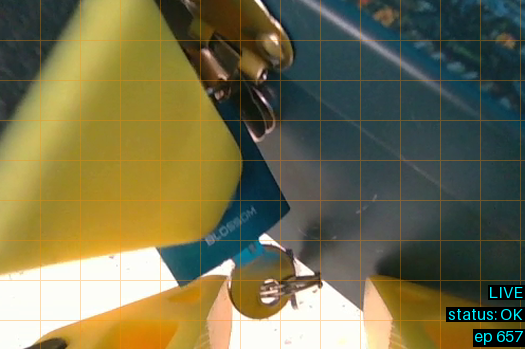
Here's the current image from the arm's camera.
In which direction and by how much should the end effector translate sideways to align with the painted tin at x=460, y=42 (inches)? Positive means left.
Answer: -0.7
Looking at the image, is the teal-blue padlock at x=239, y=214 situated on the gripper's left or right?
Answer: left
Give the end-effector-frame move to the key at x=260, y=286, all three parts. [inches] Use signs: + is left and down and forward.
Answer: +0.3, -0.3, -0.2
